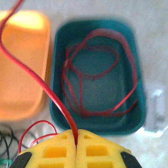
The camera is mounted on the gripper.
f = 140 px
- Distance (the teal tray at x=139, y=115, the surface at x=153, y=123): 51 mm
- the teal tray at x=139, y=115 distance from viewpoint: 238 mm
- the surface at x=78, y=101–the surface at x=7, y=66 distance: 200 mm
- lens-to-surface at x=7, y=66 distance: 331 mm
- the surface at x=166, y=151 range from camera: 269 mm
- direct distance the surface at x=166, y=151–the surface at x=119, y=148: 263 mm
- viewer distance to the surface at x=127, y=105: 290 mm
